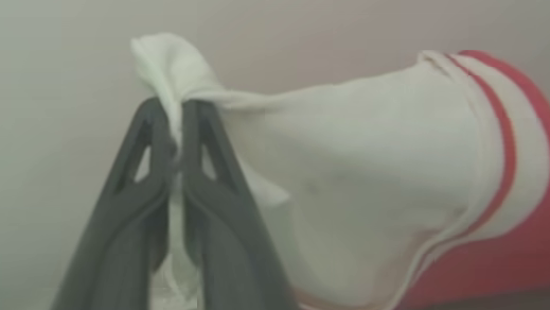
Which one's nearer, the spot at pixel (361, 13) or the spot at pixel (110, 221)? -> That's the spot at pixel (110, 221).
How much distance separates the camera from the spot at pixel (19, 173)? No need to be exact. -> The depth is 392 millimeters.
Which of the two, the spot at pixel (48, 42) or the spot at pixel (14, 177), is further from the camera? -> Probably the spot at pixel (14, 177).
